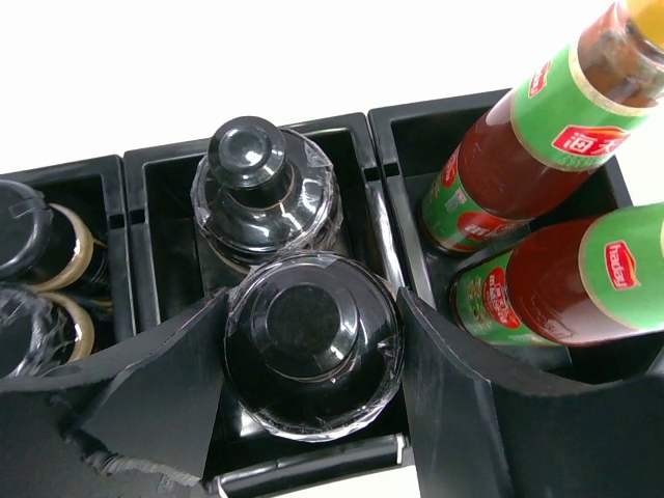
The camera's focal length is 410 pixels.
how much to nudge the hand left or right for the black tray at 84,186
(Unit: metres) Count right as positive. -0.112
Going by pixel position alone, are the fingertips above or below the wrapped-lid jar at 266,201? Below
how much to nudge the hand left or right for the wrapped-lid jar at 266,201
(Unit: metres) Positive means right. -0.016
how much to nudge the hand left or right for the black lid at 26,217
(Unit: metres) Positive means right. -0.111
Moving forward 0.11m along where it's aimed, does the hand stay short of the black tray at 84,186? No
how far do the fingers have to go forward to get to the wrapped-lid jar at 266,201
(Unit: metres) 0.018
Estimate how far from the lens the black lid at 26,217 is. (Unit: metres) 0.154
